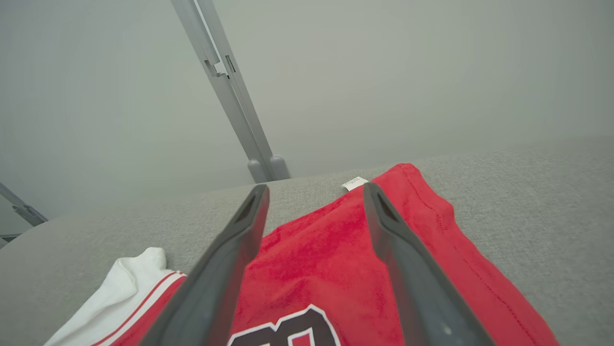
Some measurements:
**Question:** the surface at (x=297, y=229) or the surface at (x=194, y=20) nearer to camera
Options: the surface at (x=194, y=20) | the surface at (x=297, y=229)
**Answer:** the surface at (x=297, y=229)

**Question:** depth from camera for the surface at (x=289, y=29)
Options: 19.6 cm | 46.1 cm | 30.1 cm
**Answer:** 46.1 cm

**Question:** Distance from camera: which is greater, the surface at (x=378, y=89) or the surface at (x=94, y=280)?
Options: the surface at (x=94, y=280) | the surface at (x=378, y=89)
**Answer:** the surface at (x=378, y=89)

